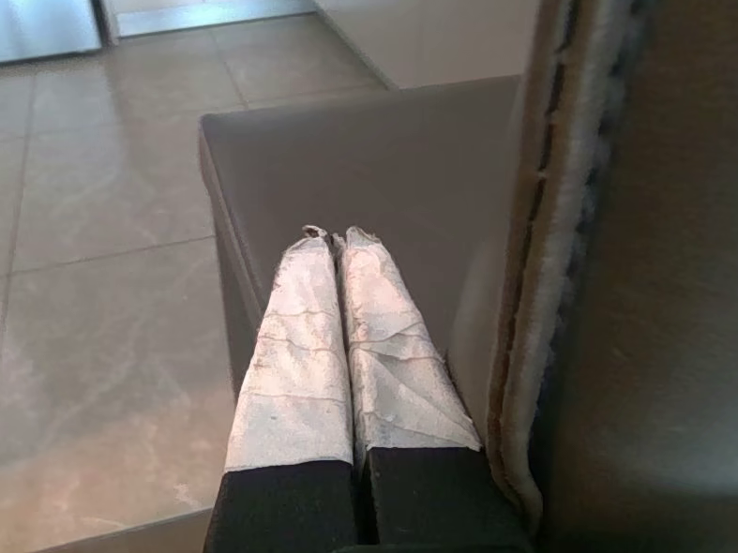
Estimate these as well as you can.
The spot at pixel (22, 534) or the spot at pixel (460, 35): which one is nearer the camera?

spot at pixel (22, 534)

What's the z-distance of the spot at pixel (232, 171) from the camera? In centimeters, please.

38.9

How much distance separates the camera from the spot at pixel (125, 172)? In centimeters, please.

140.4

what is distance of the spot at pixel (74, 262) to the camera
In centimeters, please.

114.1

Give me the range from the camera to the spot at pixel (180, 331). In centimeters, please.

102.6

